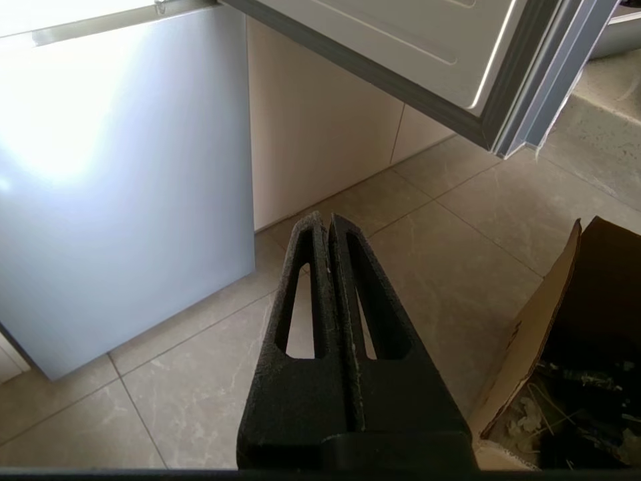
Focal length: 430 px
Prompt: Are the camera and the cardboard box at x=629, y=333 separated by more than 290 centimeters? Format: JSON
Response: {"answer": false}

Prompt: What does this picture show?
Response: A black gripper points down over a beige tiled floor, with shiny grey panels at the left, what looks like an open appliance door at the top, and an open cardboard box at the lower right.

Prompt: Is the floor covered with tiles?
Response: Yes, the floor is tiled.

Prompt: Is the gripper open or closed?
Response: The gripper is closed.

